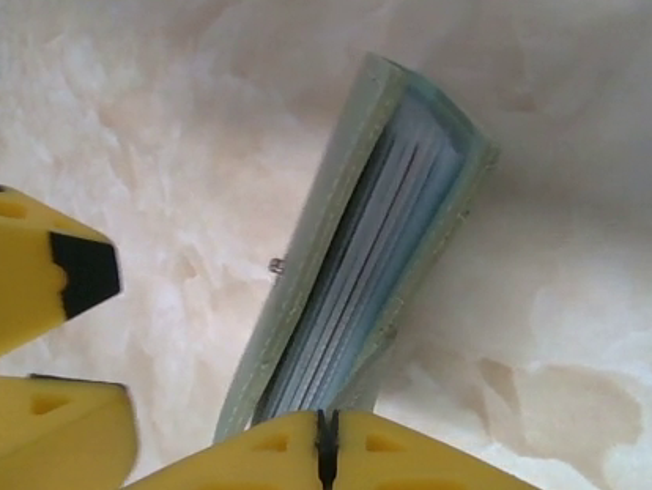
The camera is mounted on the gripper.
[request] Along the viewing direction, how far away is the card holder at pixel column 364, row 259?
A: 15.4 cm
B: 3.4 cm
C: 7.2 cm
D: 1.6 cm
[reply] A
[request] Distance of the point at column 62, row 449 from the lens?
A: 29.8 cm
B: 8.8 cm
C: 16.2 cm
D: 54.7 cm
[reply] B
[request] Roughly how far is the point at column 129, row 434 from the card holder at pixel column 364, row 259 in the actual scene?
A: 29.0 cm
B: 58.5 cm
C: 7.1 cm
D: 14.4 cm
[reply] C
